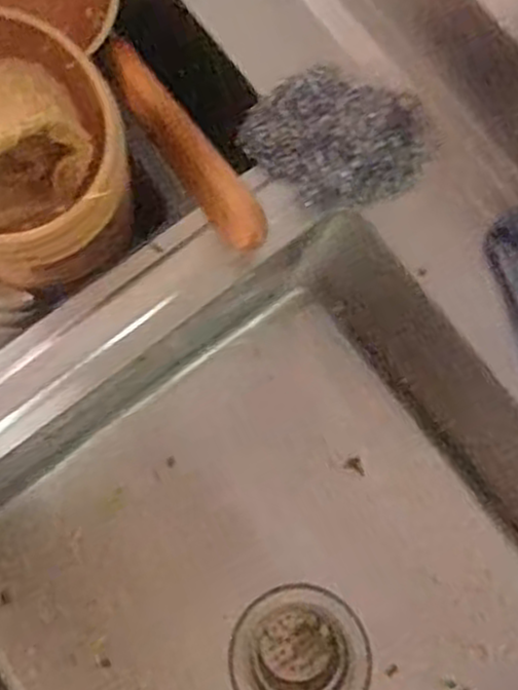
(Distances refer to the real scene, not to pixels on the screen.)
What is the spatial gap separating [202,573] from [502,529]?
0.815 feet

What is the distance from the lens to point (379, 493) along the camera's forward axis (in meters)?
0.719

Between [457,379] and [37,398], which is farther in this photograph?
[457,379]

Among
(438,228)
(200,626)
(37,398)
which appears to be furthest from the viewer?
(200,626)

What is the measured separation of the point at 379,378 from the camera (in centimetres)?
71.5

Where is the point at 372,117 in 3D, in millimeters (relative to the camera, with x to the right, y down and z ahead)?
(65, -130, 460)

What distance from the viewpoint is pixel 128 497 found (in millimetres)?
709

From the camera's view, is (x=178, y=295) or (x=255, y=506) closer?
(x=178, y=295)

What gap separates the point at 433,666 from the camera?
704mm

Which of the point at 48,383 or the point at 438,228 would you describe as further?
the point at 438,228

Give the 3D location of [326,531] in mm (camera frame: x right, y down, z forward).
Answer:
(56, 155, 720)

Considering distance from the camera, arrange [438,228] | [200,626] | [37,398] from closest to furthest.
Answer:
[37,398] < [438,228] < [200,626]

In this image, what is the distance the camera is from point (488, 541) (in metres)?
0.704

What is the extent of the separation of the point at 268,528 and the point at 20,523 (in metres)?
0.208

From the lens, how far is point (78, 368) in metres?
0.470

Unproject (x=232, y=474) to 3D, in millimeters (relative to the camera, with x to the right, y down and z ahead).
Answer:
(-23, 110, 720)

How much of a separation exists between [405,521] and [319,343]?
0.163 meters

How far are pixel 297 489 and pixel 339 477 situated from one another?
0.122 feet

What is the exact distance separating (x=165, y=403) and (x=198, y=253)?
0.819 ft

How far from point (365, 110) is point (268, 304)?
0.257 meters

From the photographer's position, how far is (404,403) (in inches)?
28.18

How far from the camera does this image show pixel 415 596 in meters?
0.710

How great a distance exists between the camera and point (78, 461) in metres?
0.697
